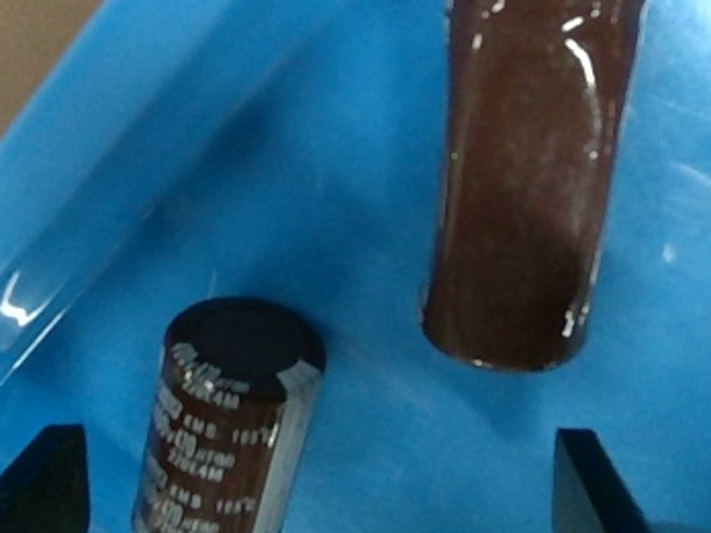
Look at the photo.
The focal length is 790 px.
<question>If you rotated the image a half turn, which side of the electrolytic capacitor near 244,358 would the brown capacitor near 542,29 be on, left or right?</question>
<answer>left</answer>
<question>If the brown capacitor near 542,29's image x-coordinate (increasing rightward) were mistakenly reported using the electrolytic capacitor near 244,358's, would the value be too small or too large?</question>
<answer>too small</answer>
